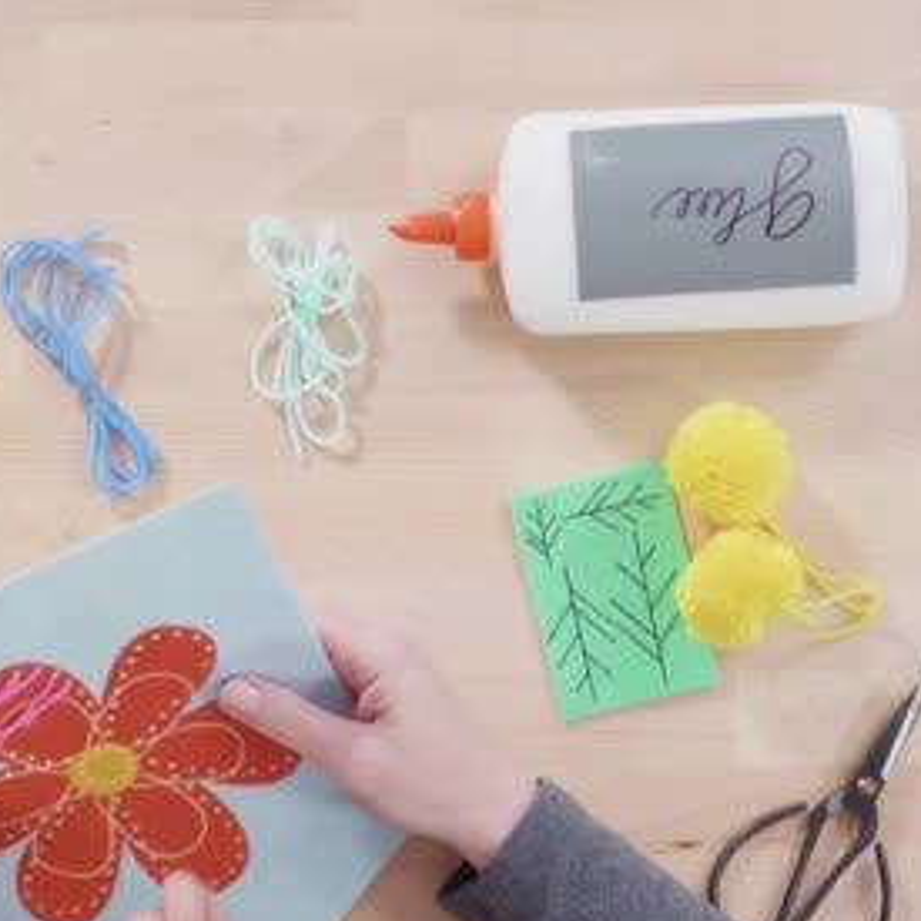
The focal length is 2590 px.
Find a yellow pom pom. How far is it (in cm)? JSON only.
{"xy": [728, 463], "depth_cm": 97.6}
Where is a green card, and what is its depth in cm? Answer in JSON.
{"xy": [611, 591], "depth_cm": 101.4}
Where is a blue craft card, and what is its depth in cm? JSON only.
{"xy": [82, 641], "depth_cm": 97.7}
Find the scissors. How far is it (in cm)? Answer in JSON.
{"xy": [818, 822], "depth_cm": 101.3}
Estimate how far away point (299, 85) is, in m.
1.02
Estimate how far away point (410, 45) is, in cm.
102.1
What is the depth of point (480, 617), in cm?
101.8
